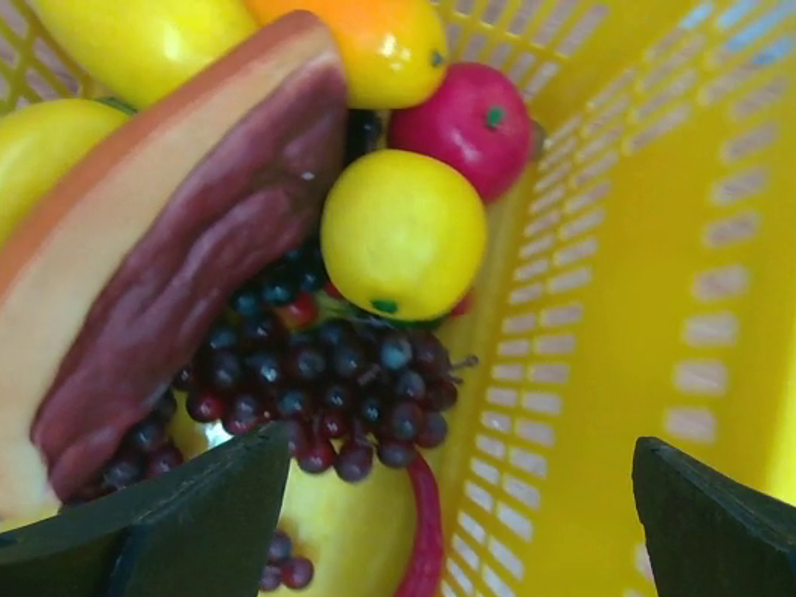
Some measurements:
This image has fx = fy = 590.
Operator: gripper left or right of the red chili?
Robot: Right
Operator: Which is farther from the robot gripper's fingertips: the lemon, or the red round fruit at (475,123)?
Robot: The red round fruit
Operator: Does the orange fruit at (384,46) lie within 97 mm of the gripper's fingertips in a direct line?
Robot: Nope
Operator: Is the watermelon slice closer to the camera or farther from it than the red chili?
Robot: Closer
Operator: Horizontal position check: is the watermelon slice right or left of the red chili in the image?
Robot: Left
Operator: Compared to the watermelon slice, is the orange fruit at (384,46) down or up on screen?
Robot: Up
